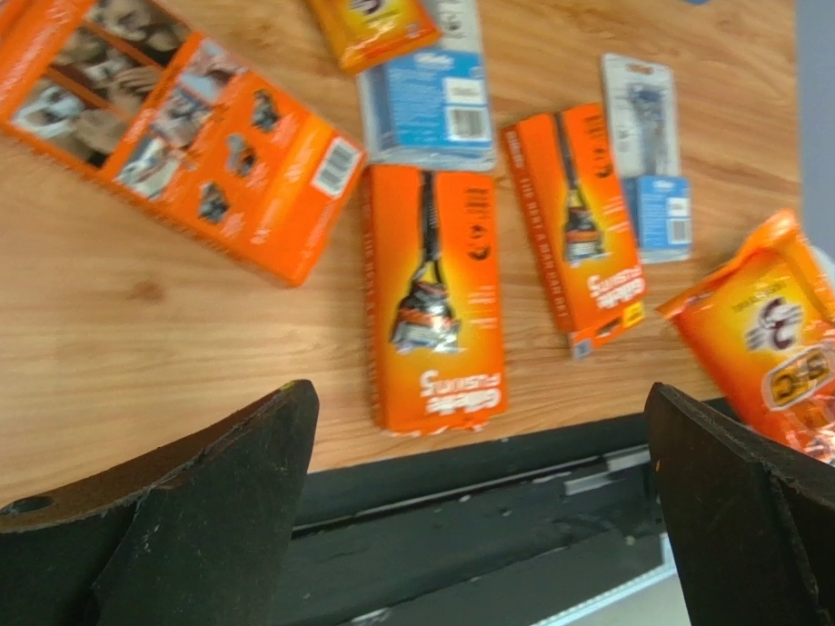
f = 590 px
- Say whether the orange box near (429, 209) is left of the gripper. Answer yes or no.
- Yes.
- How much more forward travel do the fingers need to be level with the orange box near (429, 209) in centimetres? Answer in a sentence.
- For the fingertips to be even with the orange box near (429, 209), the arm must advance 23.7 centimetres.
